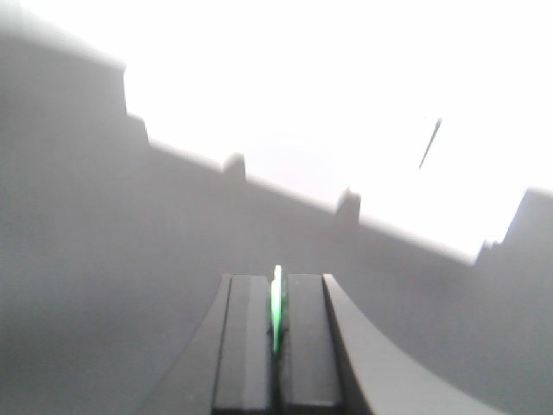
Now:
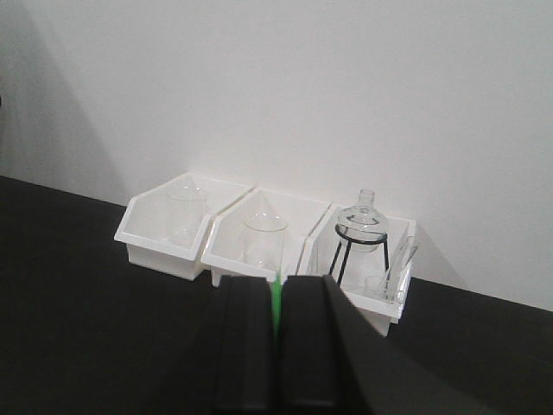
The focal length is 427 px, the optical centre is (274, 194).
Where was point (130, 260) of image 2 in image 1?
[150, 143]
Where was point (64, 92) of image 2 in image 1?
out of view
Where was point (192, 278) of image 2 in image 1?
[221, 171]
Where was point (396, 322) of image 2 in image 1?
[492, 249]
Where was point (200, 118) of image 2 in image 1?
out of view
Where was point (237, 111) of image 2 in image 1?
out of view
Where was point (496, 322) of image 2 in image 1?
out of view
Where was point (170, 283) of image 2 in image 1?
[195, 174]
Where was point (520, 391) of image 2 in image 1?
out of view
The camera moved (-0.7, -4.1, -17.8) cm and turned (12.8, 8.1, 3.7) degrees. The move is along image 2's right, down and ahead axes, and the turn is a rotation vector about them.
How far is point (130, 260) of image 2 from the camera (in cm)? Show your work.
Match in image 1: (150, 143)
Lens distortion: small
With the camera's turn undone = (150, 143) rotated by (-12.8, -8.1, -3.7) degrees = (81, 249)
Parallax in x = 81 - 130 = -49 px
Pixels from centre = 81 - 274 = -193 px
Depth = (focal length · move right - pixels from centre · move ahead) / parallax = (427 · (-0.7) - (-193) · (-17.8)) / (-49) = (-298.9 - 3435.4) / (-49) = -3734.3 / (-49) = 76.2 cm
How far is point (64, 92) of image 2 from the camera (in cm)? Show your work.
Match in image 1: out of view, so can't triangulate
Depth by eye ≈ 95.3 cm
